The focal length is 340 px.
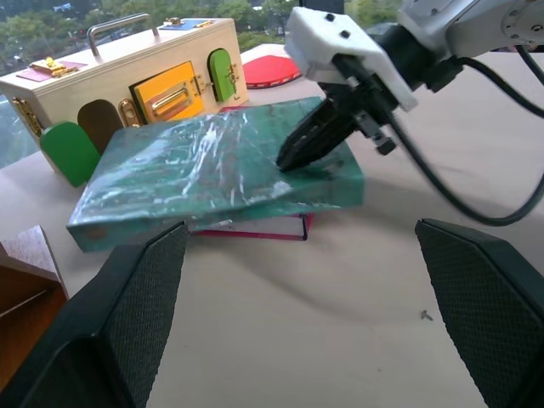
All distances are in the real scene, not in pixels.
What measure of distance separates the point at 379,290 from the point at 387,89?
13.3cm

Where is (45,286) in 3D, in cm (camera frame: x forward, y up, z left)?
(23.5, -5.7, 16.1)

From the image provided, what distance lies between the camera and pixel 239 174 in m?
0.27

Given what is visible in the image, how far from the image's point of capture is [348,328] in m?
0.21

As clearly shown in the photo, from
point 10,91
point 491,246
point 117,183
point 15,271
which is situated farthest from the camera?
point 10,91

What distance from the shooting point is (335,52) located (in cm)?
17.8

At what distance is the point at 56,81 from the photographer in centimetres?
32.5

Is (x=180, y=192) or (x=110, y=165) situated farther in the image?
(x=110, y=165)

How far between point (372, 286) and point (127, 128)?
30.1cm

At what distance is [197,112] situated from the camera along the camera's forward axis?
18.07 inches

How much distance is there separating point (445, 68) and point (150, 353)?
25.9 centimetres

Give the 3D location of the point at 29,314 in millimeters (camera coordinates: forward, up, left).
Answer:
(238, -78, 175)

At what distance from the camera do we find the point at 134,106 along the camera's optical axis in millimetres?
387

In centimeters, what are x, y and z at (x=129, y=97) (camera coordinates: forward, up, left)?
(38.1, 12.4, 16.3)

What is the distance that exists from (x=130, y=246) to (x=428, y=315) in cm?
19.9

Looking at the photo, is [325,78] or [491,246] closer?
[491,246]

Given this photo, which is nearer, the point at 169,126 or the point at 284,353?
the point at 284,353

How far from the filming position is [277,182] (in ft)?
0.85

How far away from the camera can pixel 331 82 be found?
0.663 ft

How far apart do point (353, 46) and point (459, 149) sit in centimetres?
23.1

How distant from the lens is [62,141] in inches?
13.02

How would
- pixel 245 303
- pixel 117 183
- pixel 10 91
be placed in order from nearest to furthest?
pixel 245 303
pixel 117 183
pixel 10 91

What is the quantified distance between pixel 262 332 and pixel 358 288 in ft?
0.24
